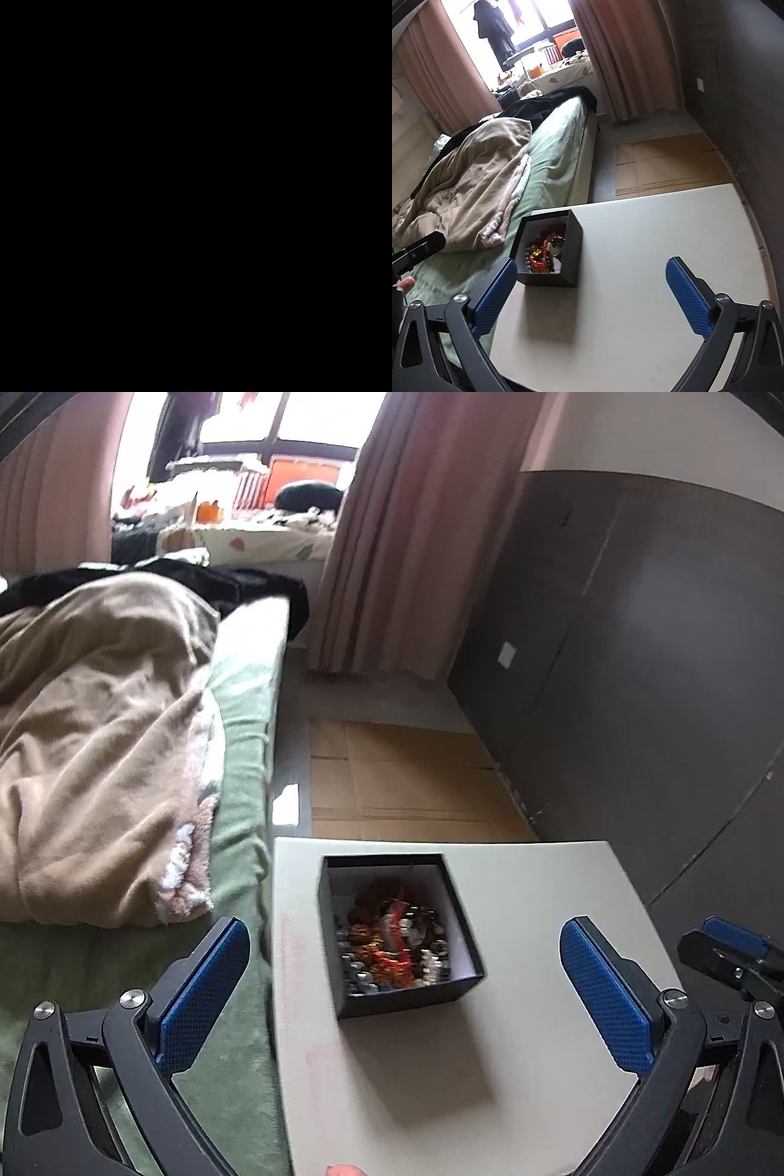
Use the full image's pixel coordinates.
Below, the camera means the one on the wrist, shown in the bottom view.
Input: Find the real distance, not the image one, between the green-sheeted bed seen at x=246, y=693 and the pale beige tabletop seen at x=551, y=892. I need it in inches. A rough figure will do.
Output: Somewhere around 21 inches.
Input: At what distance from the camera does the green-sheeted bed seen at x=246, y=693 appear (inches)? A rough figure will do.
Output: Roughly 22 inches.
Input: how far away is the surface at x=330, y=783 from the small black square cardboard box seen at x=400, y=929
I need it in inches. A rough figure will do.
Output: Roughly 34 inches in a straight line.
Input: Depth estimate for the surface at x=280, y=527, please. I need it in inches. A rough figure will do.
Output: The depth is 49 inches.
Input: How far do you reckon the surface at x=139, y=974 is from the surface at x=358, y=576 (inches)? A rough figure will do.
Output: About 57 inches apart.
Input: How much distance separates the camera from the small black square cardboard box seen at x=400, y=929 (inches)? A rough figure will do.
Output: Roughly 11 inches.
